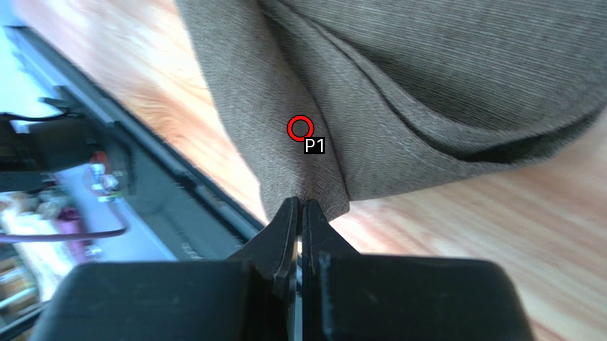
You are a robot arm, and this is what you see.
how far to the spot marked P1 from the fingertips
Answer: 1.5 inches
